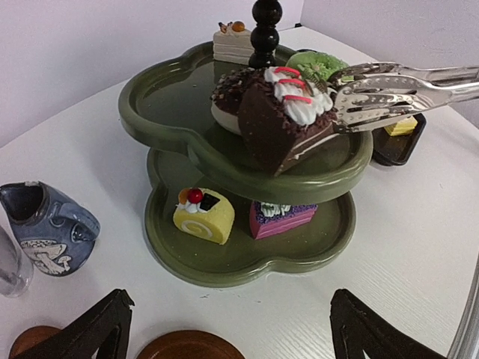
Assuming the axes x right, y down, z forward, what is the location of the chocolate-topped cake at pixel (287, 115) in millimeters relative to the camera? (24, -26, 110)
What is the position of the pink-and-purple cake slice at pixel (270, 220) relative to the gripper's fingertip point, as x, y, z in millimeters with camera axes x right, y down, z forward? (38, -7, 161)
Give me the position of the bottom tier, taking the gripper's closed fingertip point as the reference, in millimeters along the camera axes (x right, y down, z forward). (-29, 37, 154)
